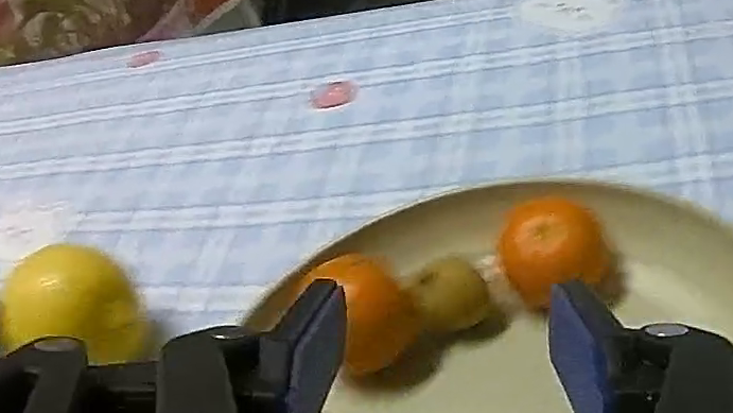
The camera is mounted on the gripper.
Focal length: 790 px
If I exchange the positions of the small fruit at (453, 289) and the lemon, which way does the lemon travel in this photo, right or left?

Right

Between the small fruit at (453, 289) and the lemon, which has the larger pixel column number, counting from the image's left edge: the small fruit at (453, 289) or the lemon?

The small fruit

